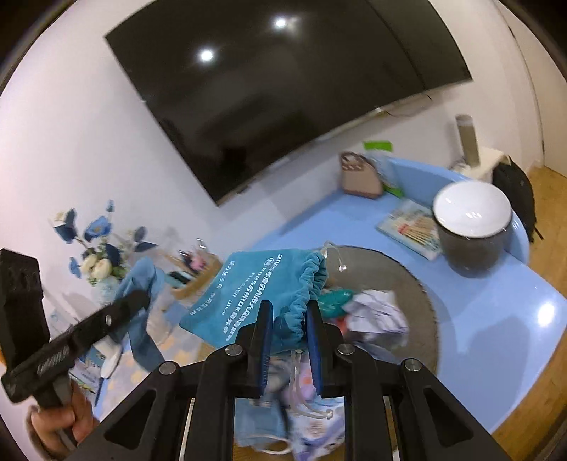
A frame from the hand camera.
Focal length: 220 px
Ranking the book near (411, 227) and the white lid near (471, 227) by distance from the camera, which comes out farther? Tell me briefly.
The book is more distant.
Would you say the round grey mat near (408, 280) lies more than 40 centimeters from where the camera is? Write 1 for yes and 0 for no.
0
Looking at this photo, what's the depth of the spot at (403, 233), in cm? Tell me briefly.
32.4 centimeters.
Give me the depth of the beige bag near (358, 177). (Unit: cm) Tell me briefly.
45.1 centimeters from the camera.
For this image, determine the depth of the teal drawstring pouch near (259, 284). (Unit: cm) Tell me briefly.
14.9 centimeters or so.
